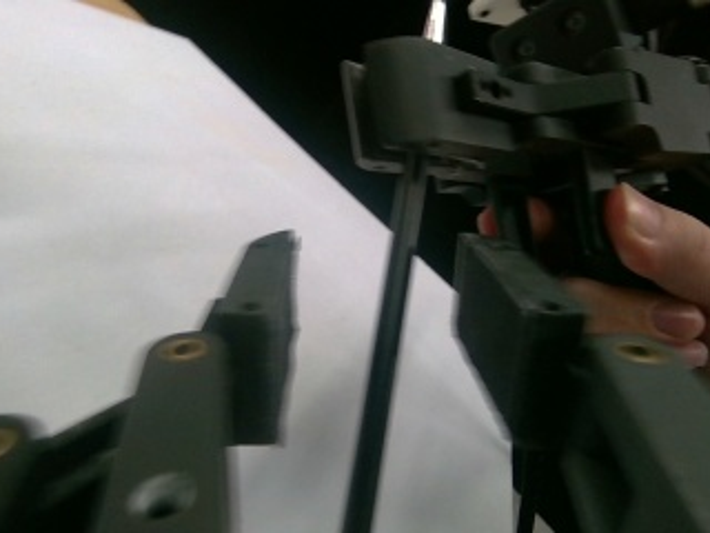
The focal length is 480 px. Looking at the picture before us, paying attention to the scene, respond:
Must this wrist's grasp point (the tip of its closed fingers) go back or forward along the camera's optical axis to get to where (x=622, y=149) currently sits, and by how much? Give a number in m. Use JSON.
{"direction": "forward", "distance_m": 0.034}

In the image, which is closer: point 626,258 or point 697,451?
point 697,451

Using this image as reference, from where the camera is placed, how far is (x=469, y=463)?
28.0 centimetres

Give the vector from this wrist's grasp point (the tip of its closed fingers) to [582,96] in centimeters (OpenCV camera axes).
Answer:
(5.3, -4.5, 1.1)

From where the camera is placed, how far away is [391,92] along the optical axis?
0.101m

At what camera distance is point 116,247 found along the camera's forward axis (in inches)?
8.21

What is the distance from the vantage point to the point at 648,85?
0.461ft

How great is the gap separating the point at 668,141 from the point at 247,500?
0.174m

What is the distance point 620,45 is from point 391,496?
198mm

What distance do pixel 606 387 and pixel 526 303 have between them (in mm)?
18

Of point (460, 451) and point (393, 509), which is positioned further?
point (460, 451)

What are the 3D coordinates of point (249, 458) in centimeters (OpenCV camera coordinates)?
(-4.0, 7.2, 17.8)

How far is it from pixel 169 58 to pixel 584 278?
15.69 inches

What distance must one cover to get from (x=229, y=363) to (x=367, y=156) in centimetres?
5.5

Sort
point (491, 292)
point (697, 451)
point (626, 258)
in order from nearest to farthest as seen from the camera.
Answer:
1. point (697, 451)
2. point (491, 292)
3. point (626, 258)

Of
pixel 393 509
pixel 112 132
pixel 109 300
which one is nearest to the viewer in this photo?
pixel 109 300

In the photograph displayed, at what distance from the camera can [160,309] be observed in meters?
0.200

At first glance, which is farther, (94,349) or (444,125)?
(94,349)

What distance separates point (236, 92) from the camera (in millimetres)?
474

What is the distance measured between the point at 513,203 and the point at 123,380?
0.485ft

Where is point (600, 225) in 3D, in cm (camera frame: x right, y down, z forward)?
(7.3, -1.2, 14.8)

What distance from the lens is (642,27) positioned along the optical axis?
0.175 meters

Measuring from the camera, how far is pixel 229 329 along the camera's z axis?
0.077 metres

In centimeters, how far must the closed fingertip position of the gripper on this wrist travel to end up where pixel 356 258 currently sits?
26.6

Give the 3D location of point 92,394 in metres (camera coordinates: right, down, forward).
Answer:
(-0.086, 0.042, 0.152)

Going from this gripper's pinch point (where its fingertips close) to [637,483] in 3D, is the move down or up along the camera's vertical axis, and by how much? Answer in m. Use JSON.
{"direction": "down", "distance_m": 0.023}

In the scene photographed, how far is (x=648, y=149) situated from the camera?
5.71 inches
